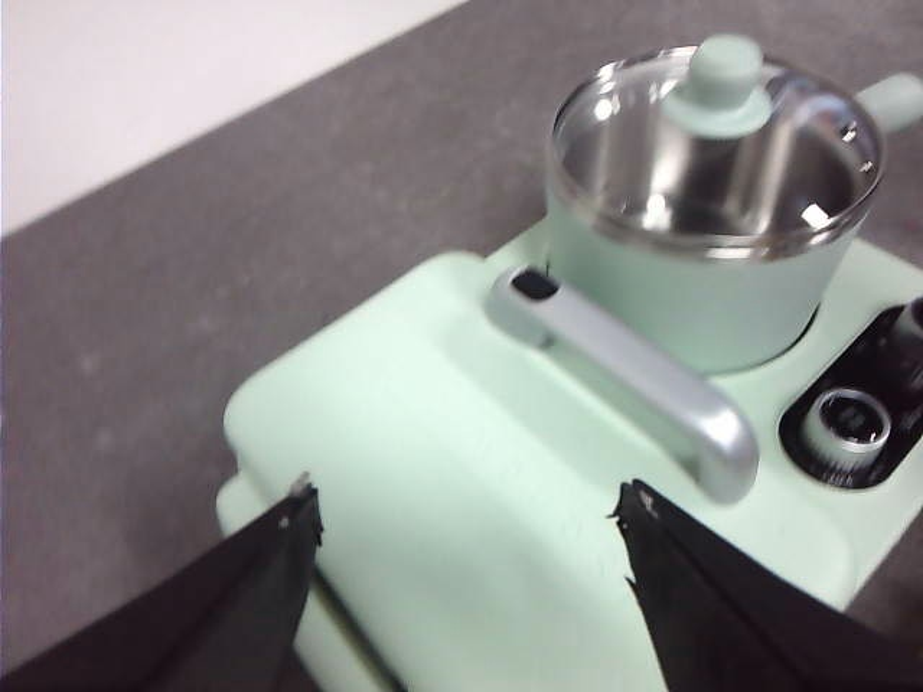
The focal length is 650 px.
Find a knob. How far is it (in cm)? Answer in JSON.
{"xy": [847, 424], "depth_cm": 29.3}
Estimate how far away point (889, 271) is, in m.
0.378
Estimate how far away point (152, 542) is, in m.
0.374
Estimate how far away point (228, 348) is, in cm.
46.4
